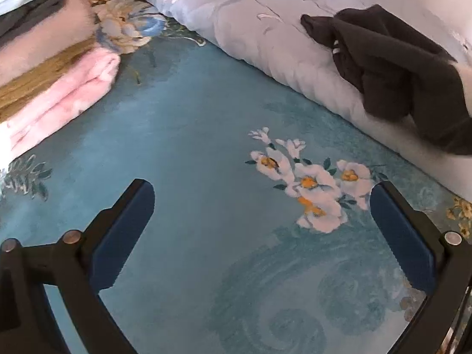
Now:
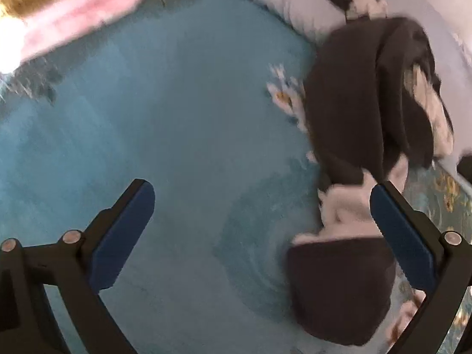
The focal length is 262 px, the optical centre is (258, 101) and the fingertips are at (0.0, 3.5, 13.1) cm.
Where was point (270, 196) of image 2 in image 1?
[260, 270]
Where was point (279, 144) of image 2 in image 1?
[267, 215]
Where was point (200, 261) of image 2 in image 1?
[194, 332]
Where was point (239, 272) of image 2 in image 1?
[234, 340]
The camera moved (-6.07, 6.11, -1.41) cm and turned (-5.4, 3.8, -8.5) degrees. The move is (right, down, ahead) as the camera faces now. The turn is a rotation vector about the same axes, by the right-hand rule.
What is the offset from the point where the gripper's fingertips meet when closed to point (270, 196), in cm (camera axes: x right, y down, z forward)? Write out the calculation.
Same point in image 1: (260, 270)
Lens distortion: too large to triangulate
Depth by eye: about 30.7 cm
Right of the camera: about 1.5 cm
Down from the camera: about 11.7 cm
Offset = (right, down, depth) - fingertips = (1.5, 11.7, 30.7) - (0.0, 3.5, 13.1) = (1.5, 8.2, 17.6) cm
Would the fingertips close on that exact spot? no
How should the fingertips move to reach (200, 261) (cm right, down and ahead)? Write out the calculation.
Same point in image 1: (194, 332)
Lens distortion: too large to triangulate
Depth by eye: about 23.3 cm
Right of the camera: about -6.2 cm
Down from the camera: about 16.8 cm
Offset = (right, down, depth) - fingertips = (-6.2, 16.8, 23.3) - (0.0, 3.5, 13.1) = (-6.2, 13.3, 10.2) cm
Would the fingertips close on that exact spot? no
